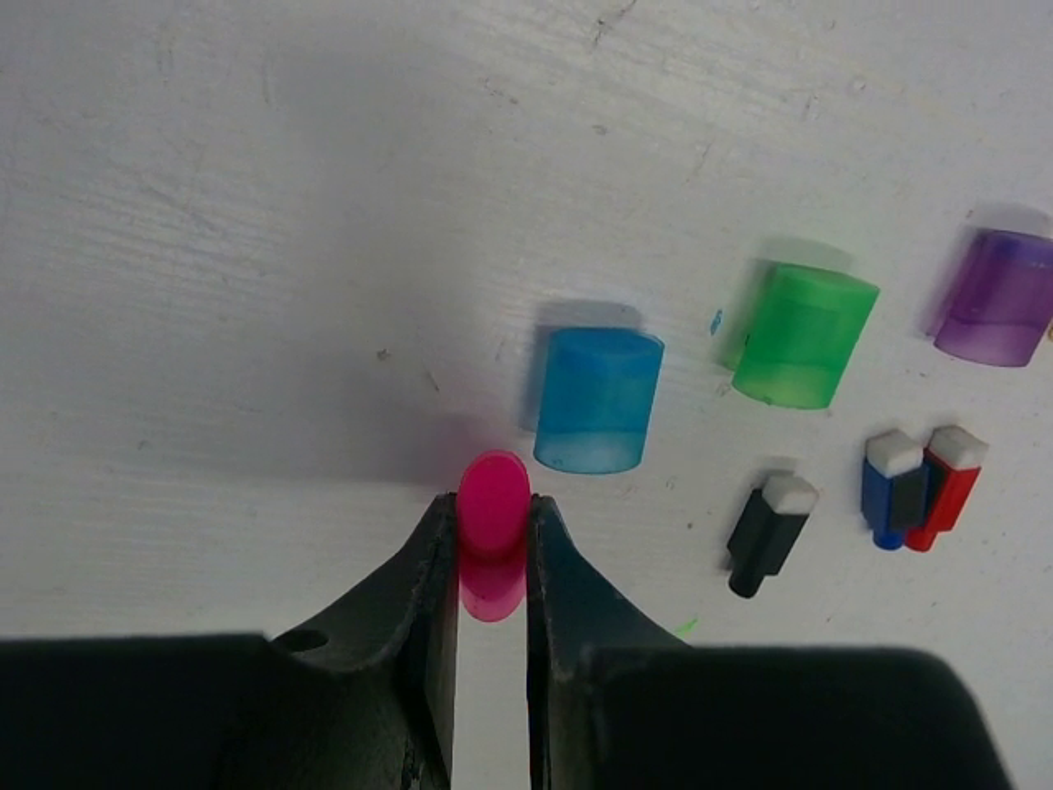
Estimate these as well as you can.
### Is the loose blue cap at (599, 402) small enough across to fit a 4.9 centimetres opening? Return JSON.
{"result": true}

### need distance the green cap at (803, 334) to the loose blue cap at (599, 402)
I need it in centimeters. Return JSON.
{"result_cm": 4.9}

### Estimate the true distance between the pink cap at (492, 487) and the purple cap at (997, 298). I need it in centimeters. Return JSON.
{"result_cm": 12.8}

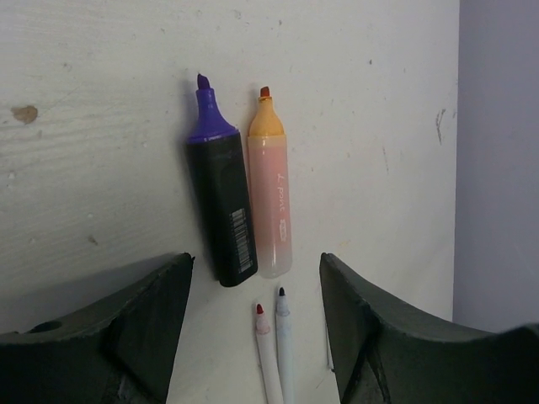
### need distance the uncapped black highlighter at (221, 211) to the uncapped peach highlighter at (271, 203)
I need it in centimeters. Return JSON.
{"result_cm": 3.5}

